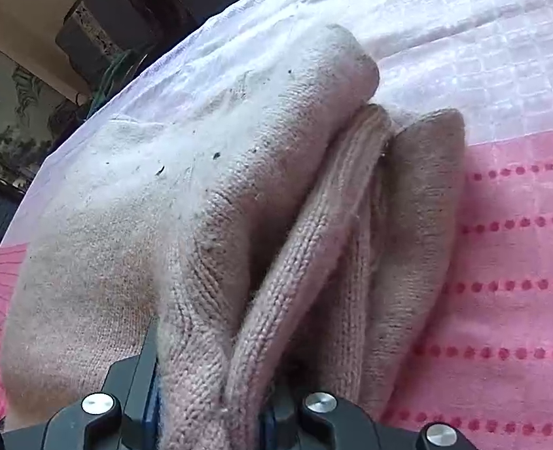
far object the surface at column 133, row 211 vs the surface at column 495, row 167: the surface at column 133, row 211
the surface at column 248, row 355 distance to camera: 91 millimetres
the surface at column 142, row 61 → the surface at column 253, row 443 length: 1210 millimetres
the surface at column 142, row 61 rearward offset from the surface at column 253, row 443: 1011 millimetres
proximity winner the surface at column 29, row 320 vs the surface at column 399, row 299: the surface at column 399, row 299
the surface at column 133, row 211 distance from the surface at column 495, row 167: 147 millimetres
